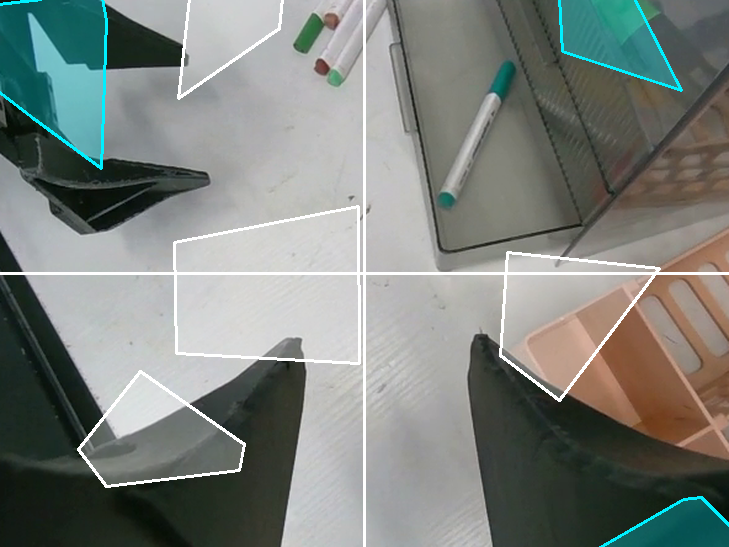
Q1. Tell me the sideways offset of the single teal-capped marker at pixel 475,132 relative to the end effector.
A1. 6.2 cm to the right

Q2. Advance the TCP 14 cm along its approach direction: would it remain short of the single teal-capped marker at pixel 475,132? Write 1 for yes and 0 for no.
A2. 1

